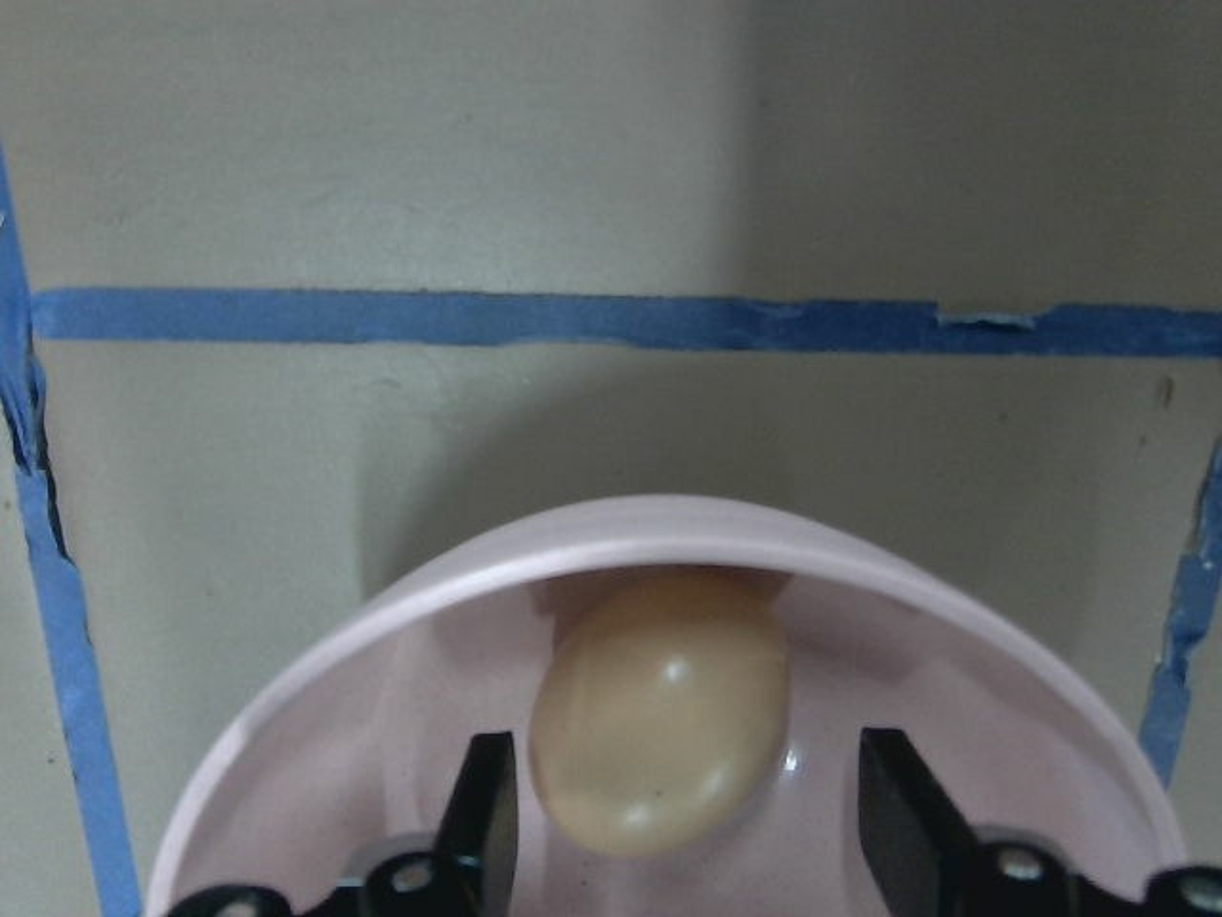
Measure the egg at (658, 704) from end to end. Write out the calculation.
Physical size ≈ 4.9 cm
Opposite edges: (658, 575), (658, 853)
Size in the image = 853 - 575 = 278 px
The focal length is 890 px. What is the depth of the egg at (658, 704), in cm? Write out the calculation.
Depth = focal length · physical size / size in the image = 890 · 4.9 / 278 = 15.7 cm
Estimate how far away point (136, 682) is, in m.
0.190
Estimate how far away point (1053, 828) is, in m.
0.137
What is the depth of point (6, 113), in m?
0.154
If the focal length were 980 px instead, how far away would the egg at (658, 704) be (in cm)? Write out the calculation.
Depth = focal length · physical size / size in the image = 980 · 4.9 / 278 = 17.3 cm
